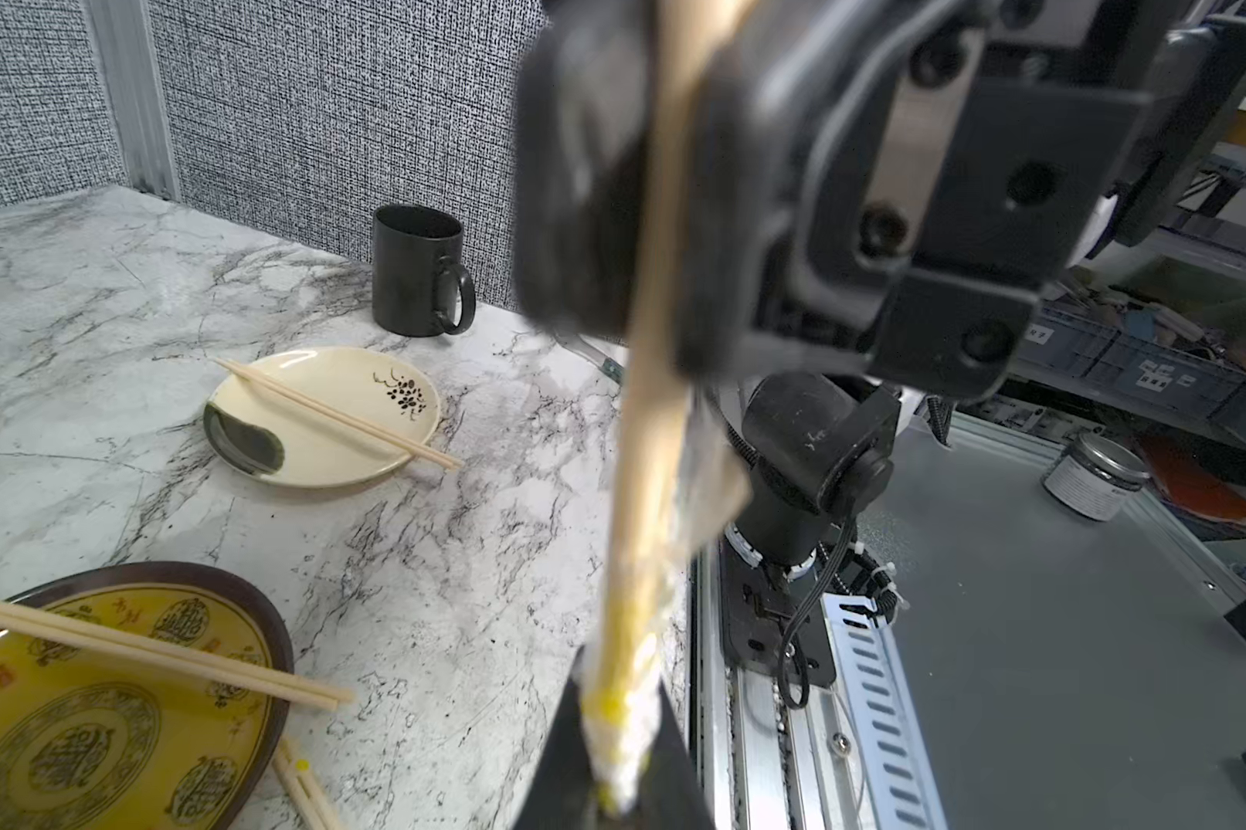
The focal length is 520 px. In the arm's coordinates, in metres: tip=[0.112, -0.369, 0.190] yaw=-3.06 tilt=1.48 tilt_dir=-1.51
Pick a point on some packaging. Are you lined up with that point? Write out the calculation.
Packaging: at (636, 657)
Spot straight below the gripper: below the image
Offset right in the image ≈ -0.006 m
Offset up in the image ≈ -0.019 m, after correcting for the viewing angle (in raw pixels, the point is above the landing spot)
Image right, in the arm's axes = (cos(yaw), sin(yaw)) = (cos(-3.06), sin(-3.06)) = (-0.997, -0.082)
Image up, in the arm's axes = (-sin(yaw), cos(yaw)) = (0.082, -0.997)
Move = offset right × image right + offset up × image up = -0.006 × (-0.997, -0.082) + (-0.019) × (0.082, -0.997) = (0.004, 0.019) m
Target = tip + move = (0.112, -0.369) + (0.004, 0.019) = (0.116, -0.350) m
Distance to move = √(0.004² + 0.019²) = 0.019 m
Lined up (within 0.02 m)? 0.019 < 0.02, so yes
